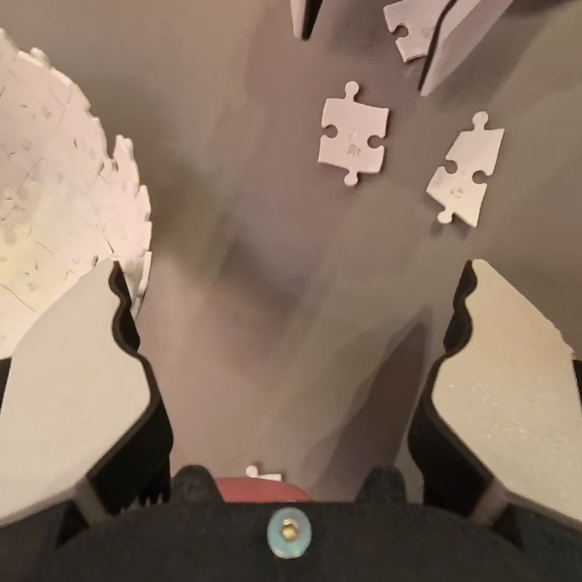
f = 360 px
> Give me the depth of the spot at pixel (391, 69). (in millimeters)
150 mm
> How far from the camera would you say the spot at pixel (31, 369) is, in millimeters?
79 mm
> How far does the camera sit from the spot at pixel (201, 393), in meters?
0.178 m
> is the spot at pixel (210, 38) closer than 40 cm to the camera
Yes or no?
Yes
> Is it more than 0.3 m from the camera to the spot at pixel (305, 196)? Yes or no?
No
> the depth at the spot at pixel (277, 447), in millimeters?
178 mm
